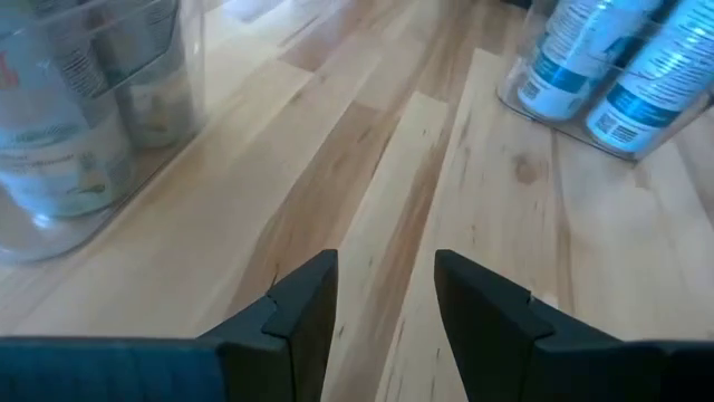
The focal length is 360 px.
estimated depth of pixel [48, 21] (mm) = 120
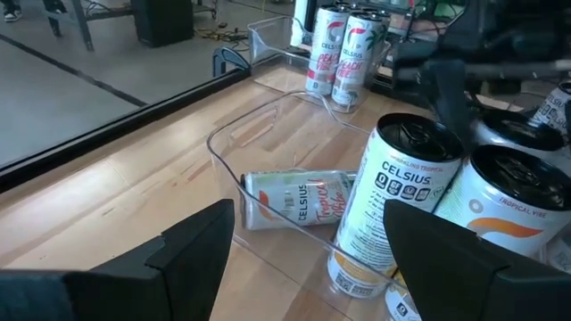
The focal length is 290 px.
estimated depth of pixel [244, 160] (mm) = 395
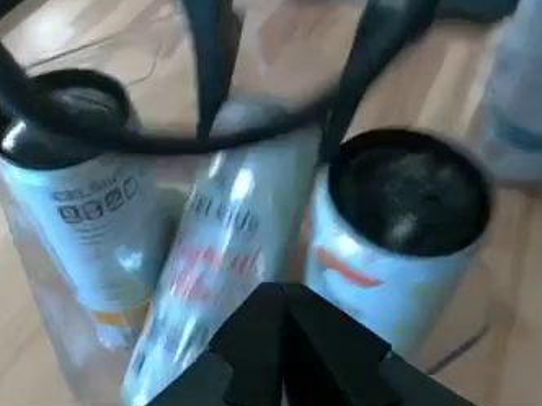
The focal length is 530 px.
estimated depth of pixel [162, 113] (mm) = 425
